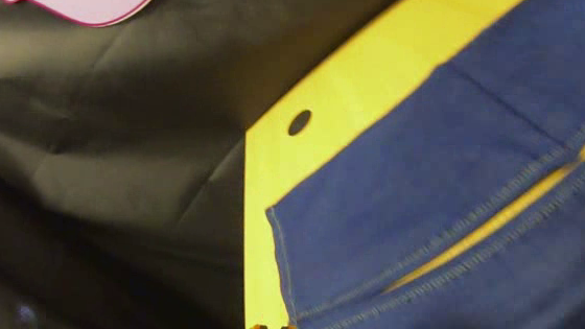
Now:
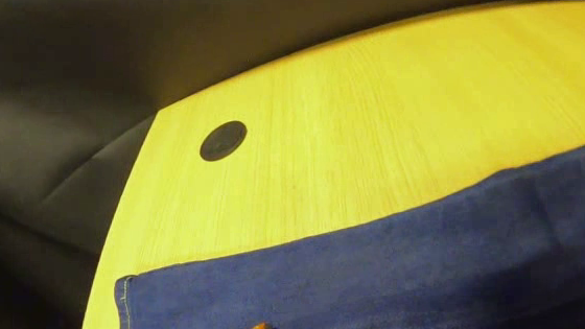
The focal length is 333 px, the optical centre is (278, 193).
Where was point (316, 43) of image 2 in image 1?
[332, 52]
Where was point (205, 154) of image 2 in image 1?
[291, 133]
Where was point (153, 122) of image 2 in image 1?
[245, 141]
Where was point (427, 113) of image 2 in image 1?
[408, 60]
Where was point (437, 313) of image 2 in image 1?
[441, 126]
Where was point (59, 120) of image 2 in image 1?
[174, 158]
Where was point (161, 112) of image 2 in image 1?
[249, 132]
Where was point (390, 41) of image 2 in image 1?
[375, 33]
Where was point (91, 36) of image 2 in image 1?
[185, 89]
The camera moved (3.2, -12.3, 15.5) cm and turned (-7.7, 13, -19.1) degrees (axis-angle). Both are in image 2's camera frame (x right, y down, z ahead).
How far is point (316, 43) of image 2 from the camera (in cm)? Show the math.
Match in image 1: (332, 52)
Lens distortion: too large to triangulate
Depth ≈ 35.1 cm
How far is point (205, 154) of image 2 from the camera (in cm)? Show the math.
Match in image 1: (291, 133)
Lens distortion: too large to triangulate
Depth ≈ 31.4 cm
